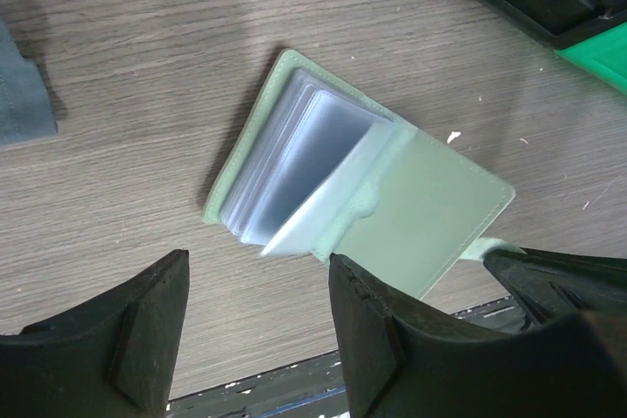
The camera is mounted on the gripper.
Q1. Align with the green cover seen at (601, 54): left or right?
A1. right

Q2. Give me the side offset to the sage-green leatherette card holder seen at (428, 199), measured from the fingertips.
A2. 0.098 meters to the right

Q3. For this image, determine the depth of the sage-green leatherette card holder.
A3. about 0.218 meters

